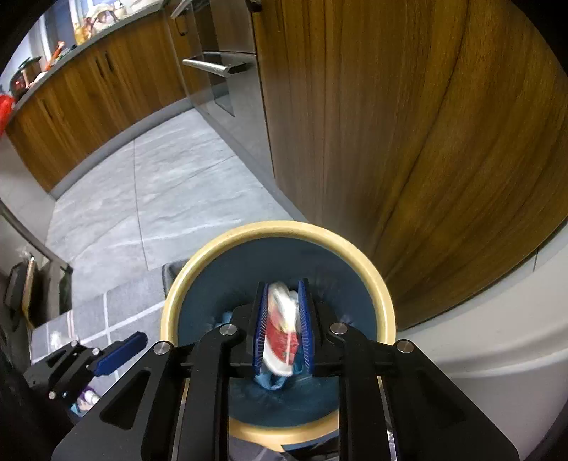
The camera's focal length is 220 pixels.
Where along the depth axis is the surface at (161,257), counting from the camera? Use a full sentence.
Answer: The depth at the surface at (161,257) is 57.5 cm.
Looking at this photo, would you say the surface at (375,143) is nearer to the camera than the surface at (202,194)? (yes/no)
Answer: Yes
What's the distance to the surface at (282,250) from the camera position? Use a full sentence.
Answer: The surface at (282,250) appears at a camera distance of 29.9 cm.
